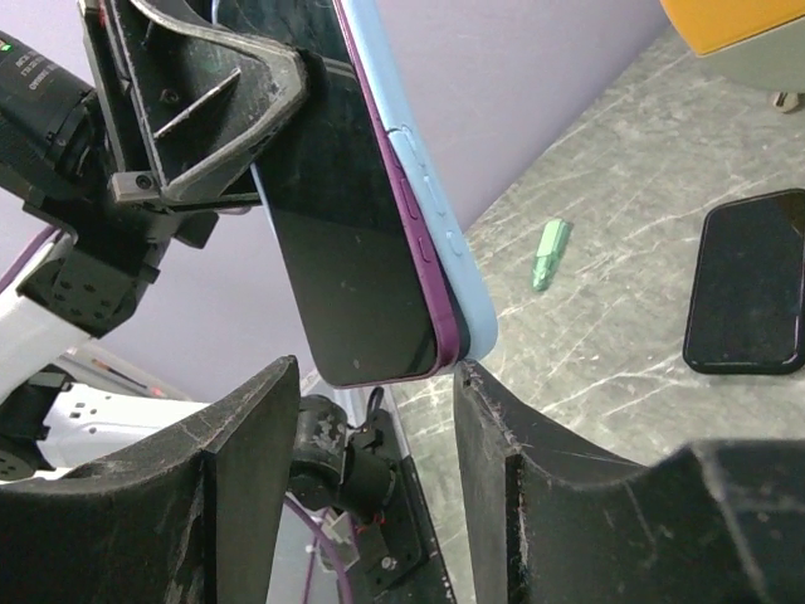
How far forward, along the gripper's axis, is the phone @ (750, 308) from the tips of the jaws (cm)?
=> The phone @ (750, 308): 16.1 cm.
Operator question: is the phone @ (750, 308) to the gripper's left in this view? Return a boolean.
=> false
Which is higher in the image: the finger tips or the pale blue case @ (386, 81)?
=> The pale blue case @ (386, 81) is higher in the image.
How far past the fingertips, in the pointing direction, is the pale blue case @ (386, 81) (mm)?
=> 65 mm forward.
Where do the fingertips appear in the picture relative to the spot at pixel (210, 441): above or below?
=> The fingertips appear above the spot at pixel (210, 441) in the picture.
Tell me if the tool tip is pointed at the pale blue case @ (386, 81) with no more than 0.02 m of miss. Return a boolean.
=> false
